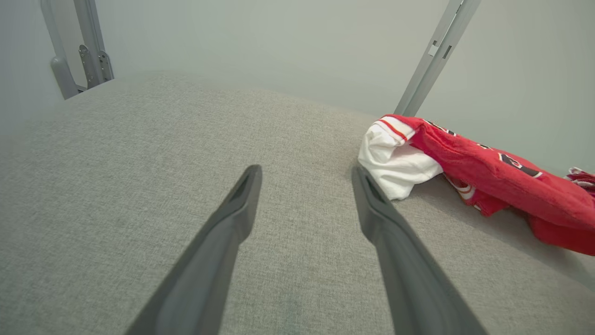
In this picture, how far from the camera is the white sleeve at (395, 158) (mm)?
238
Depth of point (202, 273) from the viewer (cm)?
6.1
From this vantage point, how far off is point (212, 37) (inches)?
26.0
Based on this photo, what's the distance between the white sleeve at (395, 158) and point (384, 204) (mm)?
173
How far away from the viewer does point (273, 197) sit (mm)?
218
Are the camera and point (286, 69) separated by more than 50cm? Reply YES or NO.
YES
